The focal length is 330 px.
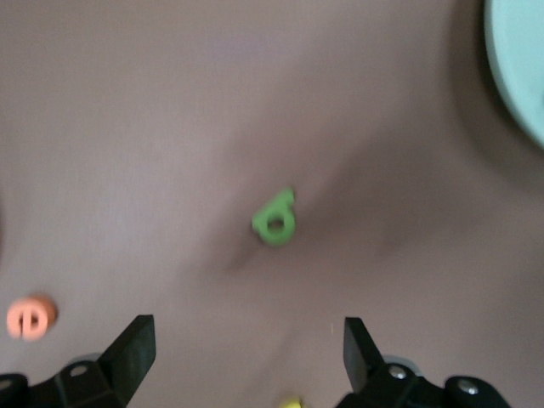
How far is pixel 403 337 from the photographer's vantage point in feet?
0.766

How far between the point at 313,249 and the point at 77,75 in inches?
7.25

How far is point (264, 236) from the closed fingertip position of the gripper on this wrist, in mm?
61

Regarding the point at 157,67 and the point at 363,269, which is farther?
the point at 363,269

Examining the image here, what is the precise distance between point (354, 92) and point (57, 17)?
184 mm

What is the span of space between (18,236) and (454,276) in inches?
11.64

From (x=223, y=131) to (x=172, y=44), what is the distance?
0.060m

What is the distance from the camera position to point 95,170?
209mm

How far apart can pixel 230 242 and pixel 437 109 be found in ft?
0.521

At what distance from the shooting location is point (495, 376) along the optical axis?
0.792 feet

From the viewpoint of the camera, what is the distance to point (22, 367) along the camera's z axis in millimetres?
228

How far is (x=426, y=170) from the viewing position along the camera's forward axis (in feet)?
0.706

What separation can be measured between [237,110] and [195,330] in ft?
0.497

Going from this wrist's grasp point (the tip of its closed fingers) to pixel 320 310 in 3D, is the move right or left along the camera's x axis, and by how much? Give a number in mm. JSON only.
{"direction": "right", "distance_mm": 43}

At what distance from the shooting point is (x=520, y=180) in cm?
21.8

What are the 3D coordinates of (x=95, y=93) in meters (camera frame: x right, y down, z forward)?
(-0.110, -0.069, 0.202)

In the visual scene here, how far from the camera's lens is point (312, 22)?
199 millimetres

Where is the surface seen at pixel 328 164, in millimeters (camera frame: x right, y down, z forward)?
(35, -26, 213)

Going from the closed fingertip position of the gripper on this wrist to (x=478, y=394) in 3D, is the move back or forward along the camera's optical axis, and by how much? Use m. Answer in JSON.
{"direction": "back", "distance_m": 0.071}

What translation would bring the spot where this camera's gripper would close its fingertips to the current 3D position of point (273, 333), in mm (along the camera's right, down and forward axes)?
(10, 30, 66)

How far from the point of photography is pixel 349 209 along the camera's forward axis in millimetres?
218

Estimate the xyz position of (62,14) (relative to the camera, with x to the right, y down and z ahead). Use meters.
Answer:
(-0.126, -0.114, 0.194)

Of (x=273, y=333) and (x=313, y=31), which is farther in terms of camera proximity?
(x=273, y=333)

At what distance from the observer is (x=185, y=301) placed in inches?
8.82
